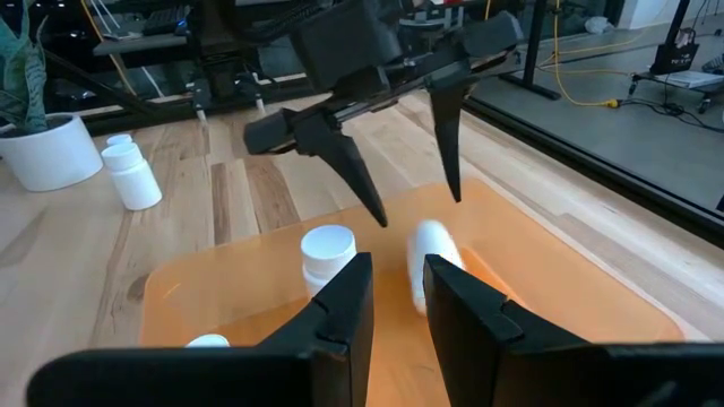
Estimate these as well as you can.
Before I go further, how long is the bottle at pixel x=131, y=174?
approx. 7.4cm
